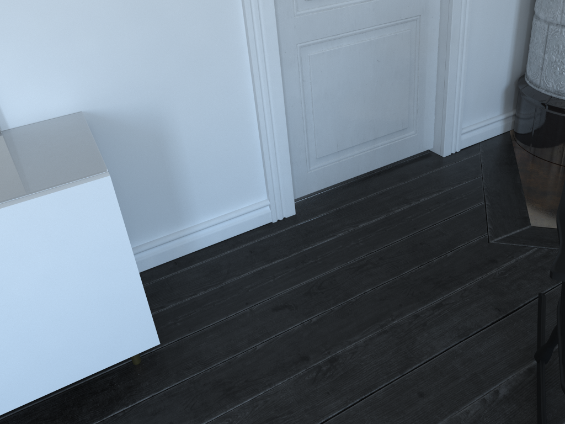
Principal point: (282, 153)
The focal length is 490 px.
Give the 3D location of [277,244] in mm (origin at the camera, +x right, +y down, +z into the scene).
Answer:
(-23, 393, 2104)

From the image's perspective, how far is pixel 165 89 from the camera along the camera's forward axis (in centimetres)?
181

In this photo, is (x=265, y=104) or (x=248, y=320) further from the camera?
(x=265, y=104)

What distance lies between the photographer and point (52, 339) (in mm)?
1342

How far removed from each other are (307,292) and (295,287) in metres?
0.06

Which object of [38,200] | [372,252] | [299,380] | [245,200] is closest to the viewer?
[38,200]

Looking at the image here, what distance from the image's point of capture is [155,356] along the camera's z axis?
1632 mm

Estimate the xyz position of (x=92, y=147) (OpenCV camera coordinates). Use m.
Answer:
(-3.62, -0.12, 9.26)

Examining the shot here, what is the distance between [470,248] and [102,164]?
28.0ft

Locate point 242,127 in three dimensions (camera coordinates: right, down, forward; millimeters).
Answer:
(-167, -109, 2023)

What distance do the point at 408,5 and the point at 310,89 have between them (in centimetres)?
61

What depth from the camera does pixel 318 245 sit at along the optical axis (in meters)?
2.07

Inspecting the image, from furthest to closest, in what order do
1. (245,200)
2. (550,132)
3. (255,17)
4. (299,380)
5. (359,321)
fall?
(550,132) > (245,200) > (255,17) > (359,321) > (299,380)

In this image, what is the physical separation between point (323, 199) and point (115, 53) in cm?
119

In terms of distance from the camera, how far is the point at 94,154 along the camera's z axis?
9283 millimetres

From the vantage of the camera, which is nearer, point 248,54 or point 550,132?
point 248,54

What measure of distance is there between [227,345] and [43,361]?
0.57m

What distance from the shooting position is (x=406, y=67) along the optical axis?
94.0 inches

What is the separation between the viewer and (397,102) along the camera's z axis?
2.45 metres

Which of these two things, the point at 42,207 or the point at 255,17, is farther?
the point at 255,17

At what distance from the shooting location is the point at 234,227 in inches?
85.3

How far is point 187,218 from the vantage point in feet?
6.77

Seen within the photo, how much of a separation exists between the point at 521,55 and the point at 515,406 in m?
1.94
